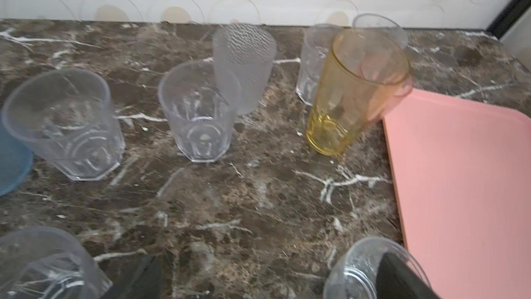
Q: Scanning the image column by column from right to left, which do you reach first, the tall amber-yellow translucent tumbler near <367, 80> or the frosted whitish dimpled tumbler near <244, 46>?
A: the tall amber-yellow translucent tumbler
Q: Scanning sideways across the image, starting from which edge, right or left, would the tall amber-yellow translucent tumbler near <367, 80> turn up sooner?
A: right
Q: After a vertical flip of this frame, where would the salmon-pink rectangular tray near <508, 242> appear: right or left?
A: right
